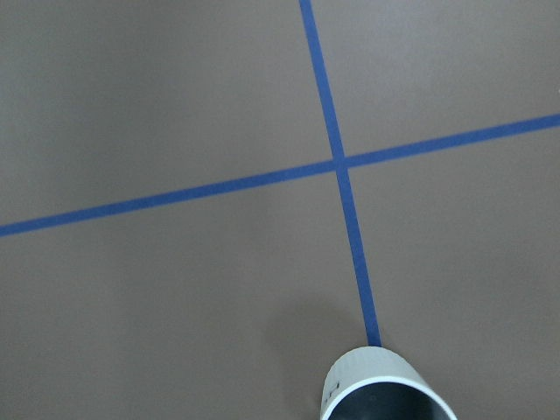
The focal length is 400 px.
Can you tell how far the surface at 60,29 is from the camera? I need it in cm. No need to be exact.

Maybe 38 centimeters.

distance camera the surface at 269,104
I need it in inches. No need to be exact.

That's 14 inches.

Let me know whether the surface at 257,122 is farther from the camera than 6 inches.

Yes.

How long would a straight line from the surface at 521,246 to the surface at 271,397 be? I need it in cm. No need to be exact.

23 centimeters

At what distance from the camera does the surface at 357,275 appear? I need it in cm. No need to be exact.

It's about 33 centimeters away.

